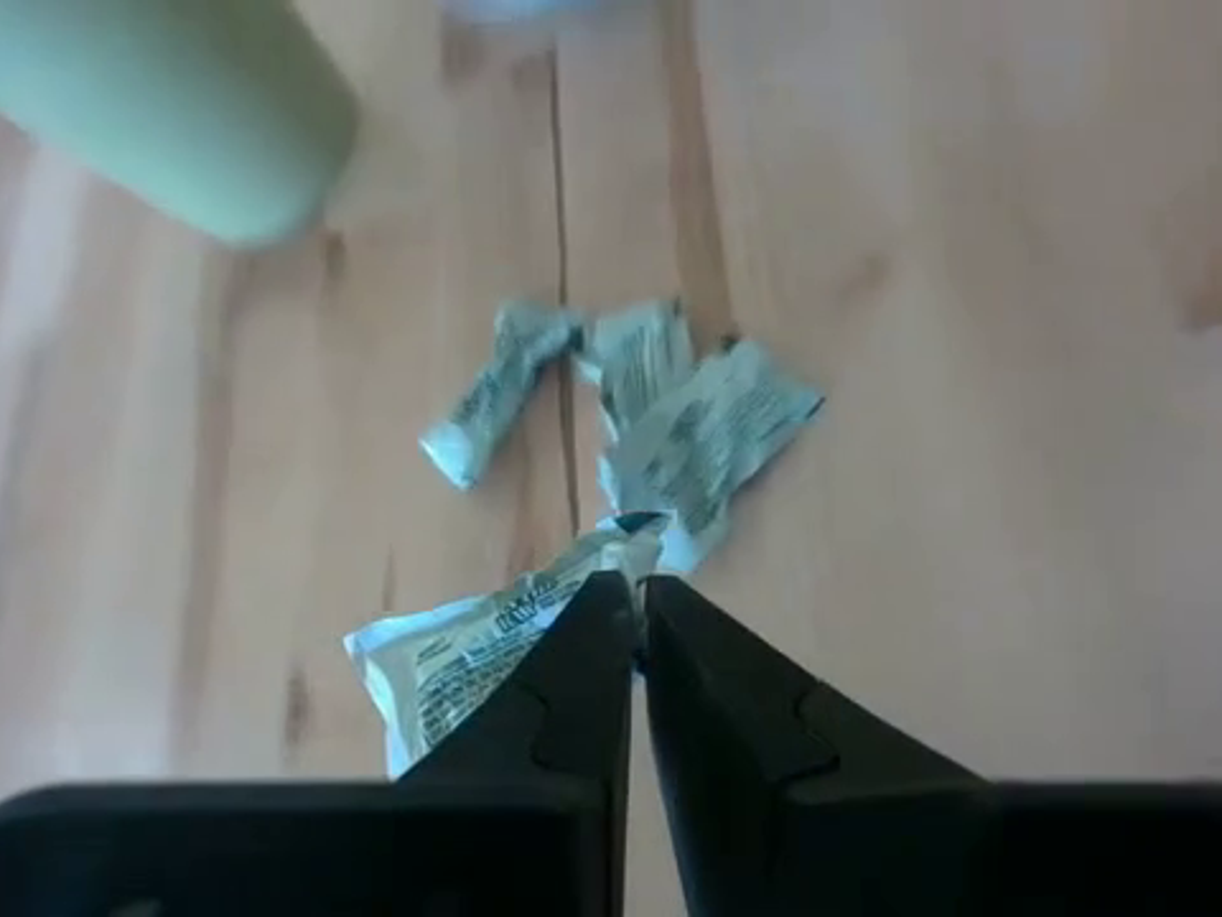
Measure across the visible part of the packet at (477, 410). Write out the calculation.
True span ≈ 5.3 cm
Endpoints: (437, 470), (550, 306)
Apparent span = √((550 - 437)² + (470 - 306)²) = 199 px
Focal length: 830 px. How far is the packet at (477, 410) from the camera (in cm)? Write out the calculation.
Distance = focal length × true span / apparent span = 830 × 5.3 / 199 = 22.1 cm
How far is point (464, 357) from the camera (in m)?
0.23
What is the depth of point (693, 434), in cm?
18.9
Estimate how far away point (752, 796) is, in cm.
6.3
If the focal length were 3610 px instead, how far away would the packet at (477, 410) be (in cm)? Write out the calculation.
Distance = focal length × true span / apparent span = 3610 × 5.3 / 199 = 96.1 cm
